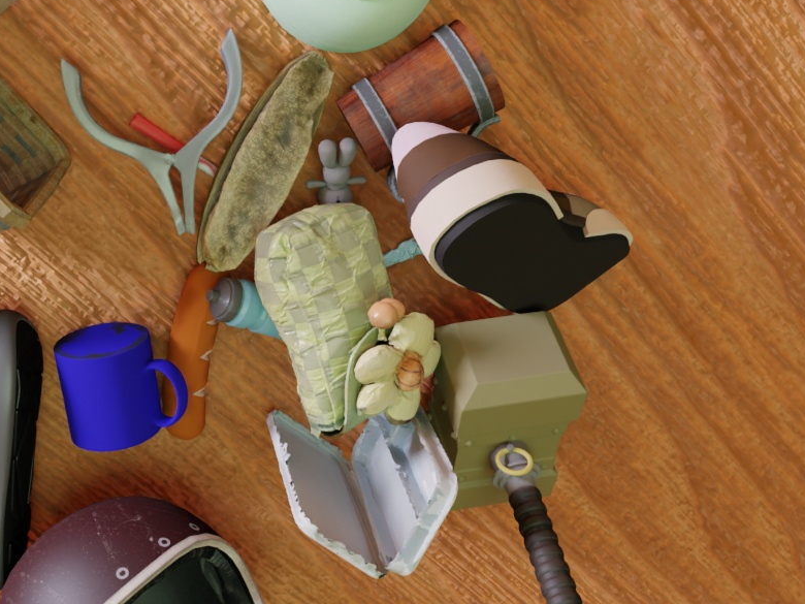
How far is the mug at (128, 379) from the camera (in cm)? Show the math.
Edge pixels: (60, 384), (186, 385)
Physical span parallel to the image plane ≈ 10.6 cm
Apparent span = √((186 − 60)² + (385 − 384)²) = 126 px
Focal length ≈ 950 px
Depth = focal length × physical span ÷ apparent span = 950 × 10.6 ÷ 126 = 79.9 cm
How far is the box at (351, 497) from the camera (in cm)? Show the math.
Edge pixels: (283, 485), (458, 485)
Physical span parallel to the image plane ≈ 14.3 cm
Apparent span = 458 − 283 = 175 px
Depth = focal length × physical span ÷ apparent span = 950 × 14.3 ÷ 175 = 77.6 cm
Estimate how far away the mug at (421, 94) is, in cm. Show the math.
Edge pixels: (361, 149), (489, 64)
Physical span parallel to the image plane ≈ 12.2 cm
Apparent span = √((489 − 361)² + (149 − 64)²) = 154 px
Depth = focal length × physical span ÷ apparent span = 950 × 12.2 ÷ 154 = 75.3 cm
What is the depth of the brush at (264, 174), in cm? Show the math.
Edge pixels: (315, 50), (210, 271)
Physical span parallel to the image plane ≈ 19.6 cm
Apparent span = √((315 − 210)² + (271 − 50)²) = 245 px
Depth = focal length × physical span ÷ apparent span = 950 × 19.6 ÷ 245 = 76.0 cm
